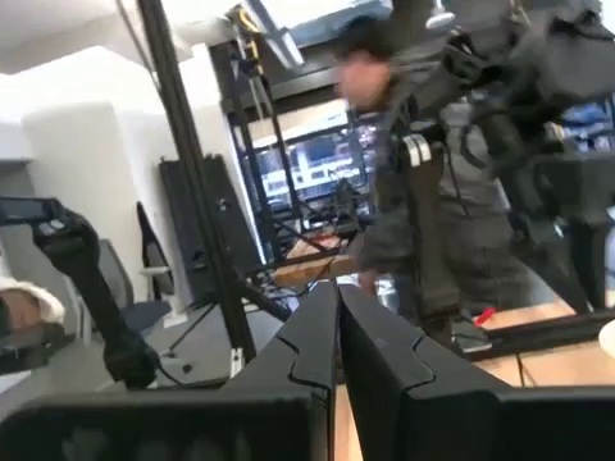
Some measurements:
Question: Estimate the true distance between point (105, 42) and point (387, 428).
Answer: 15.5 ft

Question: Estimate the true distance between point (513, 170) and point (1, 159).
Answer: 15.6 ft

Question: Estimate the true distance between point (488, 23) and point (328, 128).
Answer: 14.3 ft

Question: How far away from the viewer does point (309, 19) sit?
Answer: 13.1 ft

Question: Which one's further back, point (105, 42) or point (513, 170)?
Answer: point (105, 42)

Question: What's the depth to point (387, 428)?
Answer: 0.2 ft

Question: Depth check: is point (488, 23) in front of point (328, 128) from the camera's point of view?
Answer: yes

